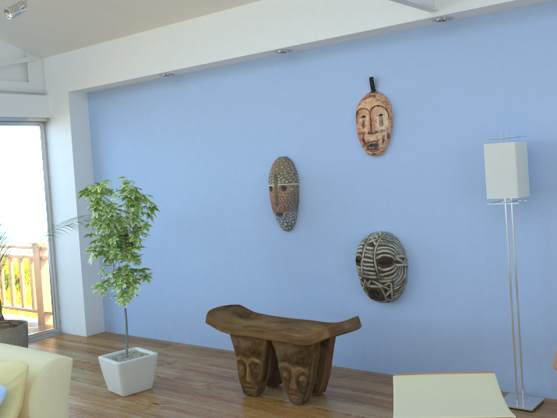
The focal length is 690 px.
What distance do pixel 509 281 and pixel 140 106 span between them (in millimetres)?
3413

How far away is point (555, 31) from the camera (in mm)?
3676

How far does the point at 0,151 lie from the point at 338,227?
10.7ft

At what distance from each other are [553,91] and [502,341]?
1464mm

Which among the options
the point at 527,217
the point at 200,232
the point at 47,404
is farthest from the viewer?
the point at 200,232

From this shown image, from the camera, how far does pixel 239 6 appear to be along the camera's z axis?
4830 millimetres

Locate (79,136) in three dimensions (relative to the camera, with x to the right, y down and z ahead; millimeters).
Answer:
(-1794, -660, 6286)

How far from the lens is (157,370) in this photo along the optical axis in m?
5.05

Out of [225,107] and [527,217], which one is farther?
[225,107]

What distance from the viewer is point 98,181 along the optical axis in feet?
20.8

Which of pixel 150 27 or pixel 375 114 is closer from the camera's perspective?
pixel 375 114

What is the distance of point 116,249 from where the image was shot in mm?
4430

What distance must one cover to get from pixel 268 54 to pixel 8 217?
9.64 feet

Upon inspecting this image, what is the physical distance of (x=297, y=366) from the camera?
4.08 m

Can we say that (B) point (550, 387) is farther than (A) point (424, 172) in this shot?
No

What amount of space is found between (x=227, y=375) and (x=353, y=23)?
8.18 feet

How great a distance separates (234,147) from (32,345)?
260 centimetres

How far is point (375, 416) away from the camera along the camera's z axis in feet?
12.5

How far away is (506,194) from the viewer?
3.68m

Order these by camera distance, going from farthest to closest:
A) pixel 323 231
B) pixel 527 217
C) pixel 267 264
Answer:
pixel 267 264 → pixel 323 231 → pixel 527 217

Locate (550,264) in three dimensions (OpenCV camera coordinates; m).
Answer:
(1.51, 0.31, 3.81)

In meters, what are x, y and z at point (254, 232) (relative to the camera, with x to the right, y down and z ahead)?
(-0.18, 0.17, 5.19)

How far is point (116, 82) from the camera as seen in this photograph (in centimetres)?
577
